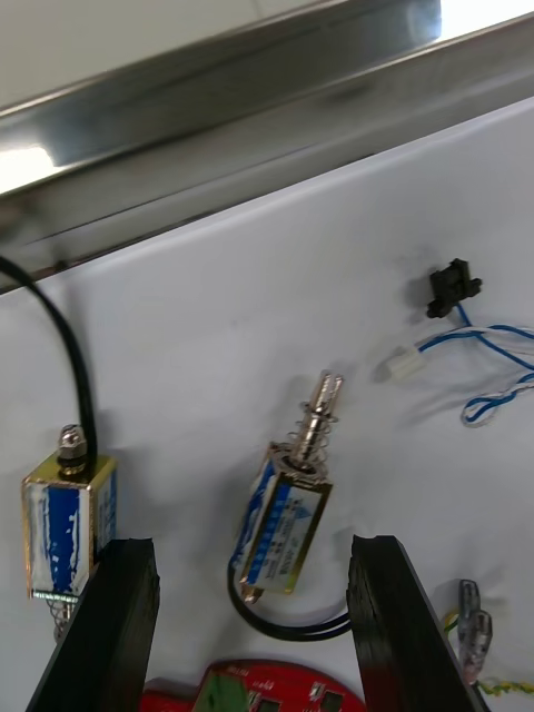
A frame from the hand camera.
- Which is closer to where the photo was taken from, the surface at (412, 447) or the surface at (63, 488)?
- The surface at (63, 488)
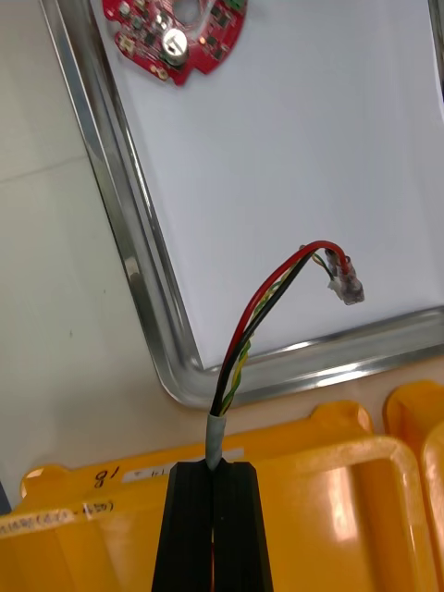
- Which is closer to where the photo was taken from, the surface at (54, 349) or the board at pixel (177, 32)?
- The board at pixel (177, 32)
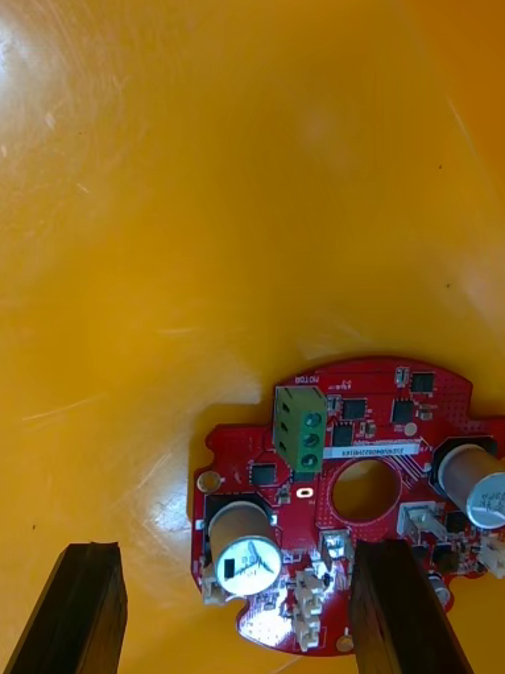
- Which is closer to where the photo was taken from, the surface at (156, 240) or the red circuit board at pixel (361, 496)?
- The surface at (156, 240)
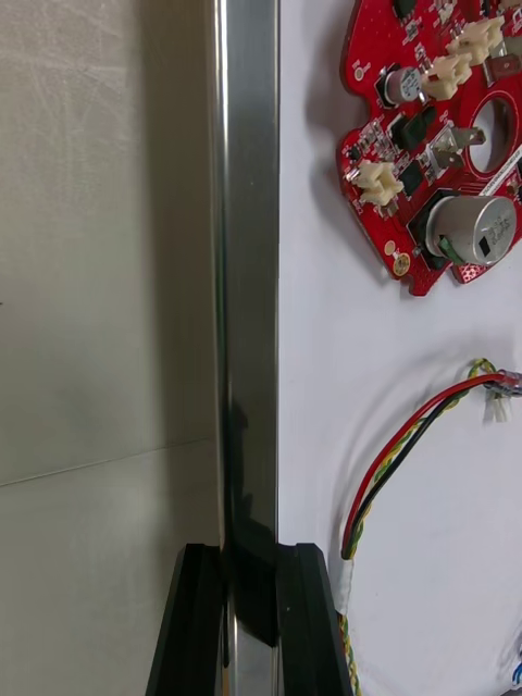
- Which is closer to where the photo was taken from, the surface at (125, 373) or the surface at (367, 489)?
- The surface at (125, 373)
